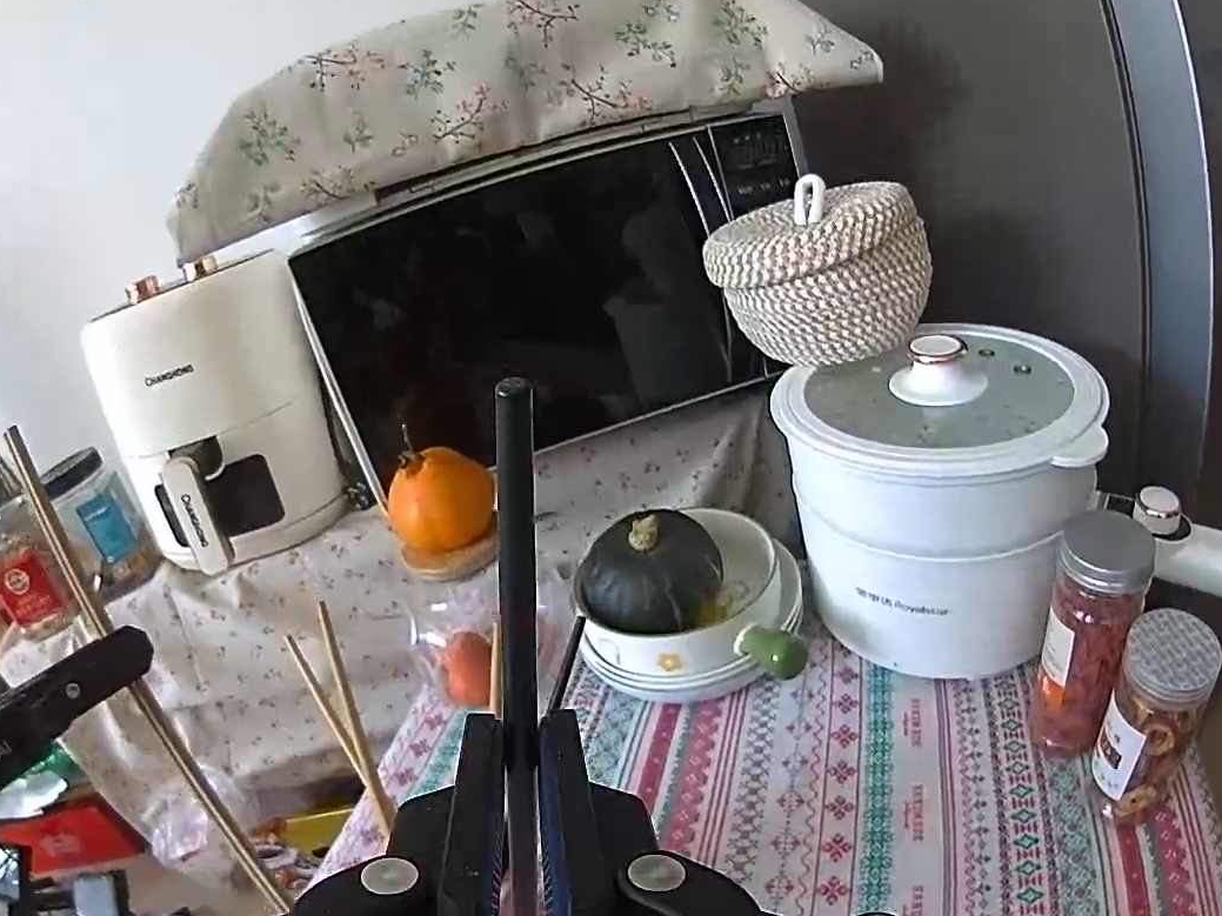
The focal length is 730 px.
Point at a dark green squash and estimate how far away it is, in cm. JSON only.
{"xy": [653, 567], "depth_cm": 48.1}
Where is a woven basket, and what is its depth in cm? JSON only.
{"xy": [823, 275], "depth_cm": 41.3}
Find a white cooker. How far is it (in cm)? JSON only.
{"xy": [947, 461], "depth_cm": 33.5}
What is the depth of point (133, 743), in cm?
74.9
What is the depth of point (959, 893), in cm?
30.7
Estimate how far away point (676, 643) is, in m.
0.452
